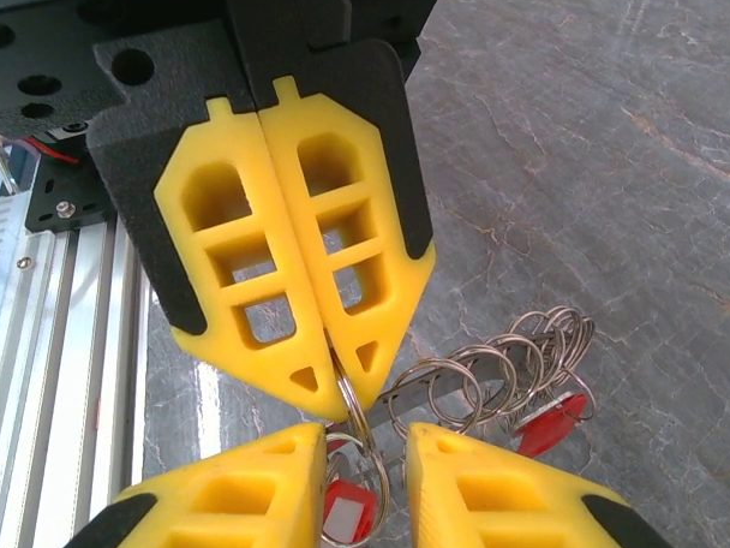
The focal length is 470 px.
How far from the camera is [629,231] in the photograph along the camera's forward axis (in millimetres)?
312

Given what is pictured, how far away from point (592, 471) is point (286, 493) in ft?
0.739

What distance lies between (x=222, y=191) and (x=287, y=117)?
1.9cm

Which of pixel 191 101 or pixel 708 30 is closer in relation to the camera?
pixel 191 101

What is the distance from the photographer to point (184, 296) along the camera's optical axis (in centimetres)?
8.2

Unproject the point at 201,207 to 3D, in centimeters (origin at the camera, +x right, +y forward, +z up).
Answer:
(-2.9, 8.4, 1.2)

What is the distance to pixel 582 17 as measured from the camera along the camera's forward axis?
0.448 m

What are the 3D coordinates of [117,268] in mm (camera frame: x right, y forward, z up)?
(-182, 344, 4)

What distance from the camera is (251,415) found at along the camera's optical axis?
272mm

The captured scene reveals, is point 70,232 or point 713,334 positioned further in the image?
point 70,232

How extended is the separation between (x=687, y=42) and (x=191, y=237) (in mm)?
499

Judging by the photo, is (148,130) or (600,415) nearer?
(148,130)

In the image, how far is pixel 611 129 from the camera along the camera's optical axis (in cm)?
36.4

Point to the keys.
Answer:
(548, 423)

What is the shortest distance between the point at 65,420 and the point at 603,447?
0.309 m

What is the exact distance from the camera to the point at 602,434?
0.247 metres

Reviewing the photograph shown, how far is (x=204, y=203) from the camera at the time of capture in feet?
0.279

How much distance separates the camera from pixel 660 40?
41.6cm
